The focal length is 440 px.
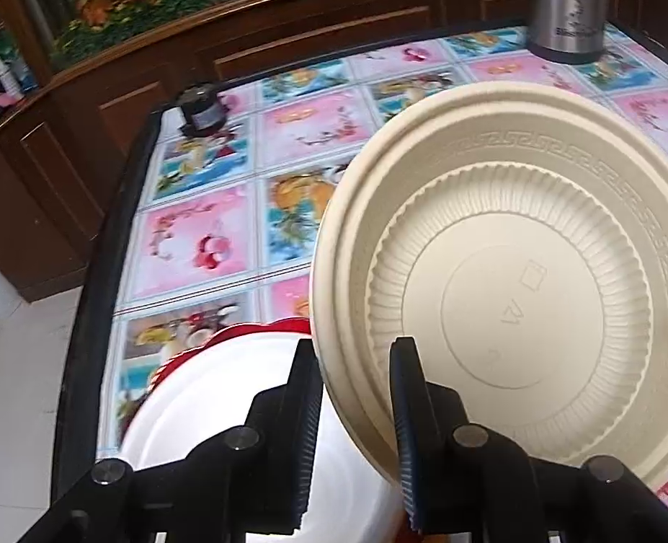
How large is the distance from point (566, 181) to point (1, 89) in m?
1.624

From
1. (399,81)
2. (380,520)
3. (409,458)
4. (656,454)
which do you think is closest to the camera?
(409,458)

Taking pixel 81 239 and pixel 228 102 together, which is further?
pixel 81 239

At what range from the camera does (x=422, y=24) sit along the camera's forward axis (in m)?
1.219

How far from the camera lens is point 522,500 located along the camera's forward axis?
0.206 ft

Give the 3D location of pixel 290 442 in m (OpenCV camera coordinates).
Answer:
(-0.010, 0.036, 0.089)

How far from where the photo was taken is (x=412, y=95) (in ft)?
1.737

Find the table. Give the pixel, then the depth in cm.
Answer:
(231, 210), 45.6 cm

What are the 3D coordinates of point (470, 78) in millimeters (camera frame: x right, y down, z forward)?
(182, -257, 533)

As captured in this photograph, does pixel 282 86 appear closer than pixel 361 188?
No

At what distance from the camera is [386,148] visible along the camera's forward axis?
136 mm

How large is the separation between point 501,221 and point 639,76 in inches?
21.42

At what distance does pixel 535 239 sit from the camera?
0.163 m

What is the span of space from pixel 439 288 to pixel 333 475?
121 mm

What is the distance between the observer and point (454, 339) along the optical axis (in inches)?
6.17

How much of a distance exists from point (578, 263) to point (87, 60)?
4.749 feet

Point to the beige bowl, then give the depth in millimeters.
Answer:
(518, 283), 161 millimeters

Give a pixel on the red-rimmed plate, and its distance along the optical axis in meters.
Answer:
(198, 398), 0.238 meters

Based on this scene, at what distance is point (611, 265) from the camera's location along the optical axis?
0.501 feet

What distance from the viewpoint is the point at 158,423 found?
0.227 m
